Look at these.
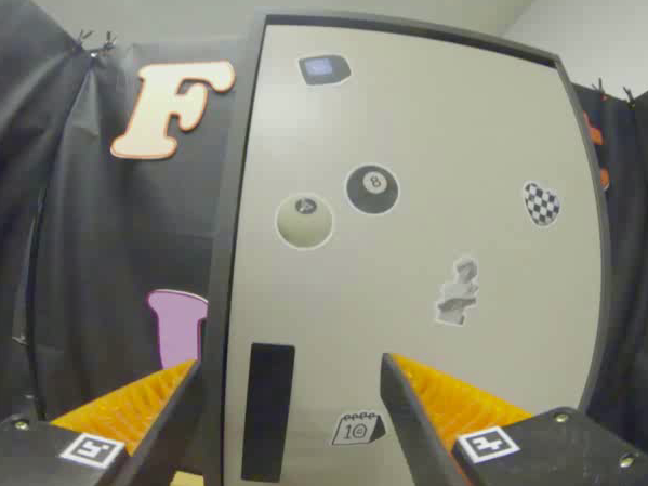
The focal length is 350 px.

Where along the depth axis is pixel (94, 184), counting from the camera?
0.529 m
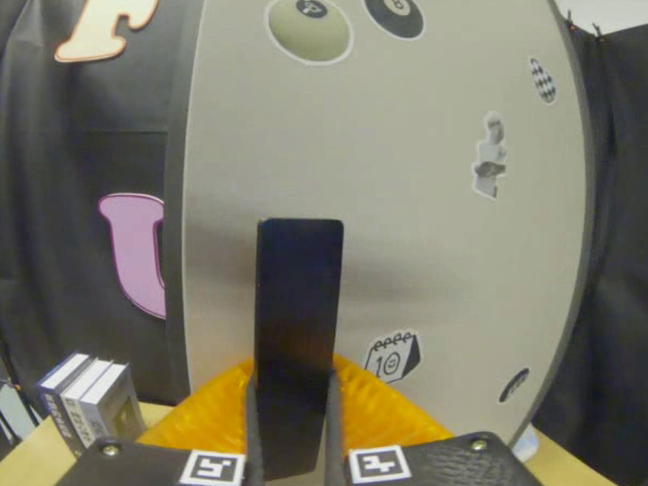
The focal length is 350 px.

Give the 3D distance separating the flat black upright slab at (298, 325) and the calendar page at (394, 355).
0.088 m
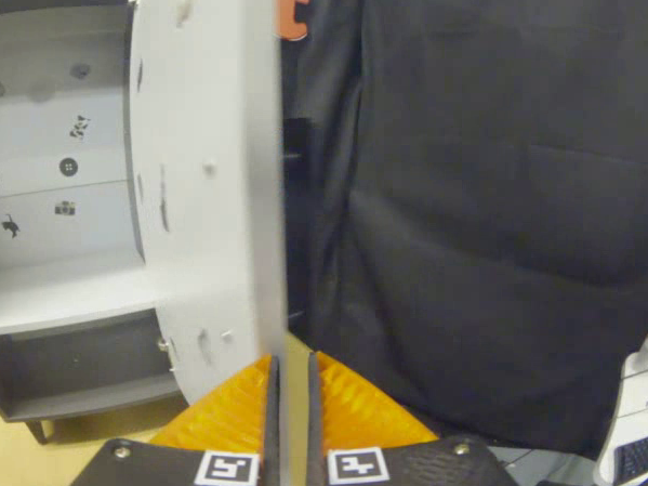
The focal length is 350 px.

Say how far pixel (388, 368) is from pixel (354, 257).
0.527 m
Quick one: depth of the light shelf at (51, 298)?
0.433 m
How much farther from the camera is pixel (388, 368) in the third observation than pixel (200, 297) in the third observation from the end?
0.767 m
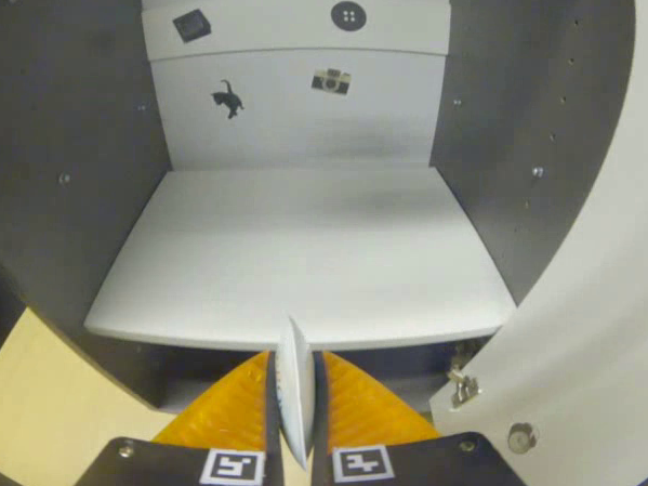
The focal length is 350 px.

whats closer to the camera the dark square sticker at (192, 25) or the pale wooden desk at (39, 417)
The dark square sticker
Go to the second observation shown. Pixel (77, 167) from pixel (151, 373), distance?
0.377 m
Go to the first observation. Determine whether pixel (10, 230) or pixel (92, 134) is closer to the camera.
Pixel (10, 230)
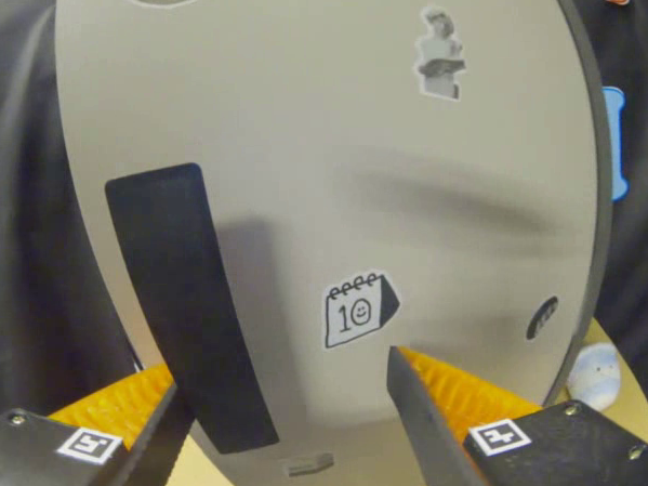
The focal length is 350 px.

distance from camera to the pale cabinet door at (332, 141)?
0.118 m
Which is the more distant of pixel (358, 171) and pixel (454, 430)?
Pixel (358, 171)
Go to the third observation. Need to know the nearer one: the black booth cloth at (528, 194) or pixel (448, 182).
The black booth cloth at (528, 194)
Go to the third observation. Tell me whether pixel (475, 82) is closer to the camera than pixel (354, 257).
Yes
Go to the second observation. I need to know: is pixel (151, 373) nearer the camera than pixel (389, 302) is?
No
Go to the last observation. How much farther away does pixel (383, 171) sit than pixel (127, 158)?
0.031 m
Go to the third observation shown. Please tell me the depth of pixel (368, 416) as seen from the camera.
0.100 m
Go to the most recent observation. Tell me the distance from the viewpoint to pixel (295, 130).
0.113 m
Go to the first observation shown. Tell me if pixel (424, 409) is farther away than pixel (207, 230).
No
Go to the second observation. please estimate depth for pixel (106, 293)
0.444 m
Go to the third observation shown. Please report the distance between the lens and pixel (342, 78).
1.079 m
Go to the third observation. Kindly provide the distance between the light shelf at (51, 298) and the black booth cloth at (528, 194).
1.034 m
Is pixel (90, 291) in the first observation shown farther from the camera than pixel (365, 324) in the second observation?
Yes
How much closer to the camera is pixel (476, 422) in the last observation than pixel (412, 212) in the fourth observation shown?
0.278 m
